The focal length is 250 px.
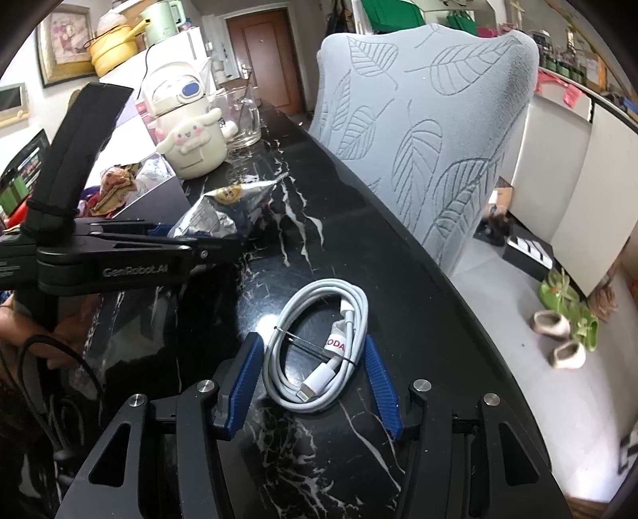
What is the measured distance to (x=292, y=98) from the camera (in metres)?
3.13

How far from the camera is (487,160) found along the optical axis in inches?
6.92

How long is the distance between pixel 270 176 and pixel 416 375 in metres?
0.26

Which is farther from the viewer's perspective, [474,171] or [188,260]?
[474,171]

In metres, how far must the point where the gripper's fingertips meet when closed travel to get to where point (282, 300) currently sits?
0.04

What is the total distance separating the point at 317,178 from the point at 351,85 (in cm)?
25.9

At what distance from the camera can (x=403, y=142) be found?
275mm

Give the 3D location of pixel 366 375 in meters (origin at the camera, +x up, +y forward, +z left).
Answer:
(-0.053, 0.117, -0.027)

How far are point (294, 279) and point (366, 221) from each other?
79 millimetres

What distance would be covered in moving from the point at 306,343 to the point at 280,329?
0.055ft

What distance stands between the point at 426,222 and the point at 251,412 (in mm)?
258

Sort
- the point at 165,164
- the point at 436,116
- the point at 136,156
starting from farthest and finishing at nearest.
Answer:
the point at 136,156 → the point at 165,164 → the point at 436,116

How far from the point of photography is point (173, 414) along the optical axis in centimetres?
6.3

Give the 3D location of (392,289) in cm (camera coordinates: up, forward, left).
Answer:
(-1.1, 15.0, -5.0)

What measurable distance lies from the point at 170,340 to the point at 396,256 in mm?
171

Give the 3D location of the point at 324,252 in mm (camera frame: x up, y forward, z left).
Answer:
(15, 179, -8)

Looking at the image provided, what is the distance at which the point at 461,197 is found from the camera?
0.21 meters

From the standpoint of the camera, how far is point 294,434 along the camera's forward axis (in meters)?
0.10

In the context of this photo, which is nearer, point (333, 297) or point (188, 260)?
point (188, 260)

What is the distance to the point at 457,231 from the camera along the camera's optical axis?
0.23 metres

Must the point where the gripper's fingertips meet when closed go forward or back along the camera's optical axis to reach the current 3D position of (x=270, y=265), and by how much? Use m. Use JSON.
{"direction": "forward", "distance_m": 0.049}

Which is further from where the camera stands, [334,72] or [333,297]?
[334,72]

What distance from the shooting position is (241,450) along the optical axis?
97 mm

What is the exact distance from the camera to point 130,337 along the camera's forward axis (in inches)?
5.93

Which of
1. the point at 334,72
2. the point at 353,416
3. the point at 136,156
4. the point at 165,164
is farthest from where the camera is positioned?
the point at 334,72

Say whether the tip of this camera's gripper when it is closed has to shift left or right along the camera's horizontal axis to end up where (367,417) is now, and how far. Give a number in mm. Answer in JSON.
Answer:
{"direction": "right", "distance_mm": 25}

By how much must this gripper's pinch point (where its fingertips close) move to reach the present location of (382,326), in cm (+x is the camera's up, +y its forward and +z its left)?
(0.6, 0.5, -3.8)
